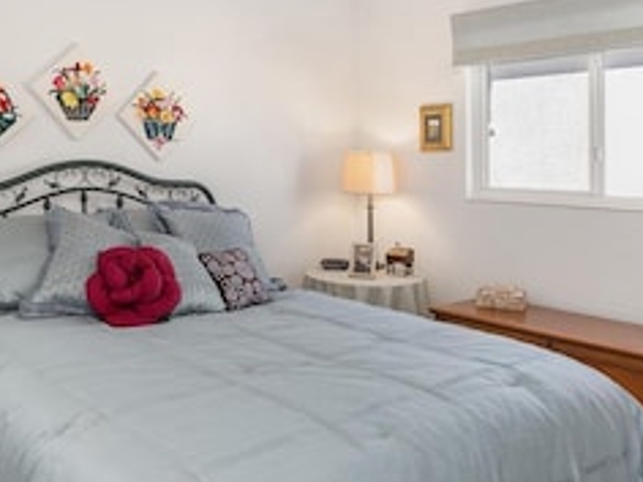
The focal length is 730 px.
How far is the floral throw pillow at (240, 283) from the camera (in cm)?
322.1
